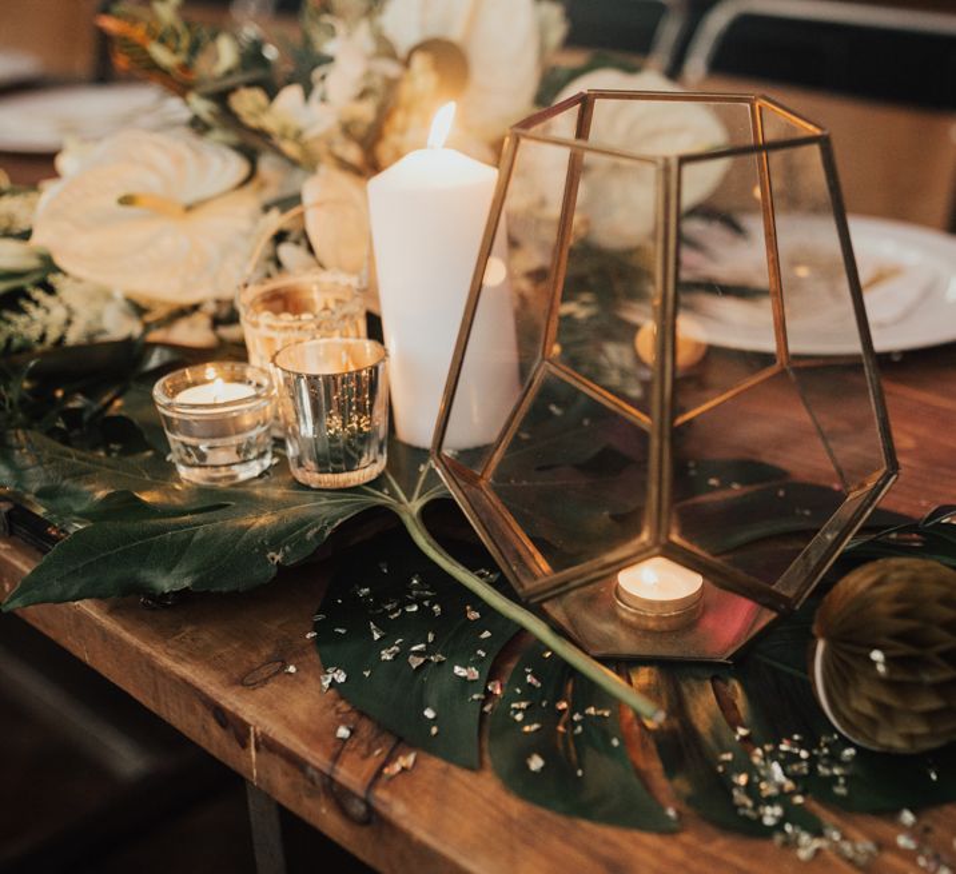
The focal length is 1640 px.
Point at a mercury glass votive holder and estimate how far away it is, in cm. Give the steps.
Position in the image: (334, 410)
Edge pixels: (329, 339), (339, 487)
Size in pixels = sqrt((339 - 329)^2 + (487 - 339)^2) = 148 px
Actual size ≈ 7.0 cm
Depth = focal length * actual size / size in pixels = 1640 * 7.0 / 148 = 77.6 cm
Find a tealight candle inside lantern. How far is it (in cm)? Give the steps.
Position in the image: (660, 594)
Edge pixels: (617, 586), (701, 601)
Size in pixels = sqrt((701 - 617)^2 + (601 - 586)^2) = 85 px
Actual size ≈ 3.7 cm
Depth = focal length * actual size / size in pixels = 1640 * 3.7 / 85 = 71.4 cm
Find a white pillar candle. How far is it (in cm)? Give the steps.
Position in the image: (438, 291)
Edge pixels: (441, 110), (457, 446)
Size in pixels = sqrt((457 - 441)^2 + (446 - 110)^2) = 336 px
Actual size ≈ 16.7 cm
Depth = focal length * actual size / size in pixels = 1640 * 16.7 / 336 = 81.5 cm
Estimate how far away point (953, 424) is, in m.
0.889
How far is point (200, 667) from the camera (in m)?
0.698
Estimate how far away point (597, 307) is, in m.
0.957
